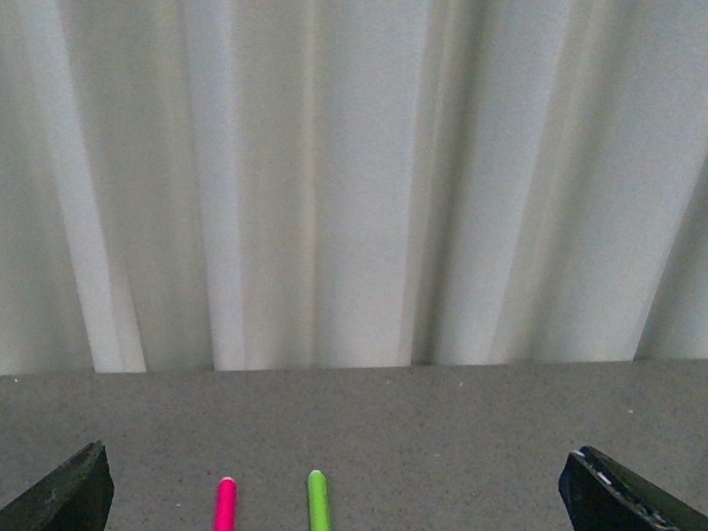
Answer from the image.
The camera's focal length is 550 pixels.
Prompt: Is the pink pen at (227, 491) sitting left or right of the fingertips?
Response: Left

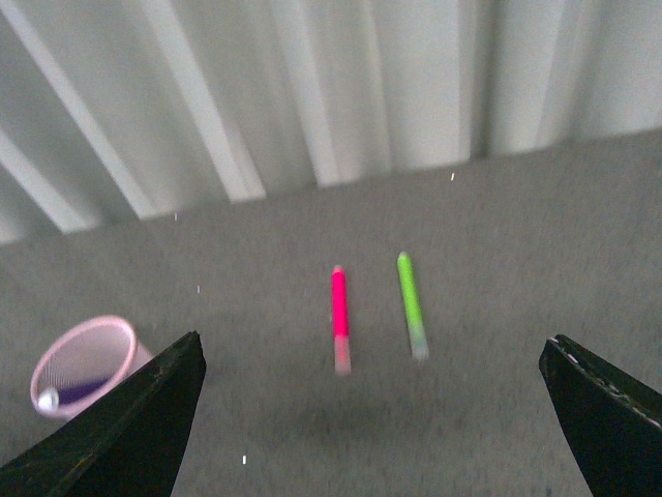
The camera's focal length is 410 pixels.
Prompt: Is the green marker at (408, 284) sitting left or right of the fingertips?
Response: Right

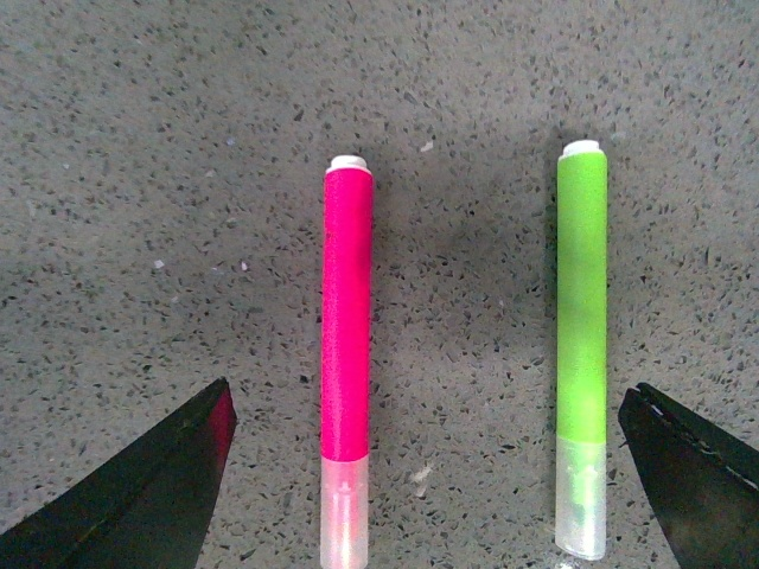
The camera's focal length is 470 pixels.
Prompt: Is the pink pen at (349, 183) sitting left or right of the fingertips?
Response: Left

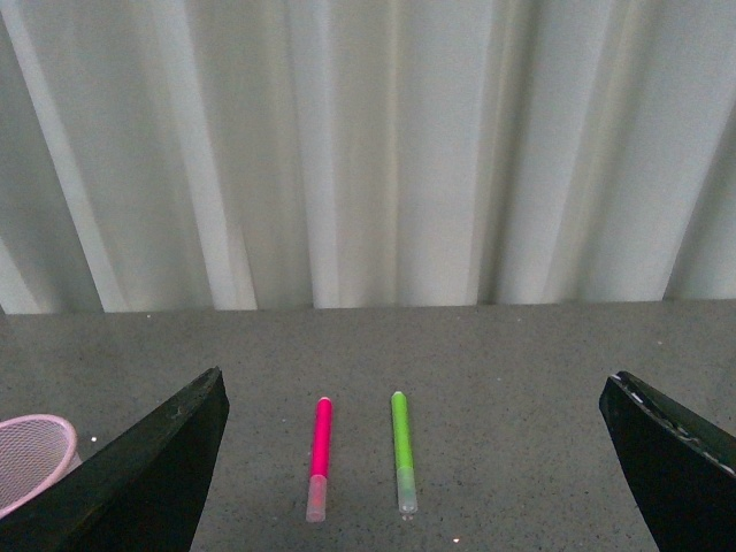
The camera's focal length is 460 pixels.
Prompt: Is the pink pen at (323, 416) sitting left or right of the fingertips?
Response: Left

